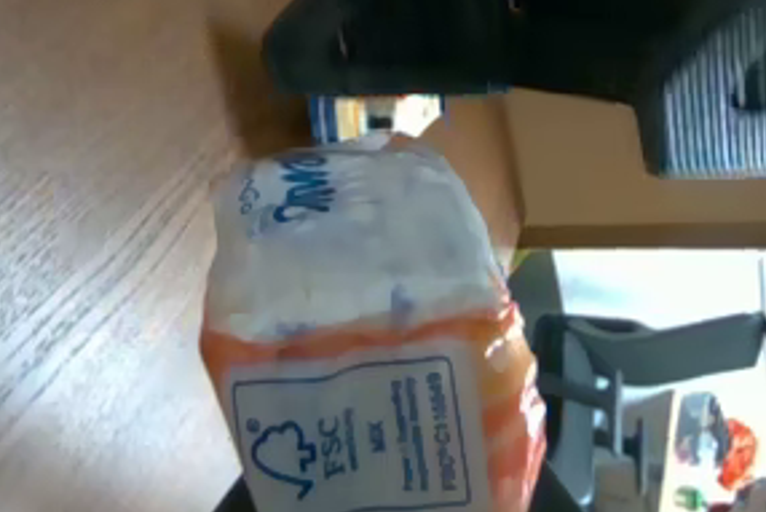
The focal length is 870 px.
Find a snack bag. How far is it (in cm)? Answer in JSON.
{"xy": [362, 347], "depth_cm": 6.8}
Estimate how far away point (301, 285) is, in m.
0.073
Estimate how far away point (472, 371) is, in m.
0.069
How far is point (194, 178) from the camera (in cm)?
41.8
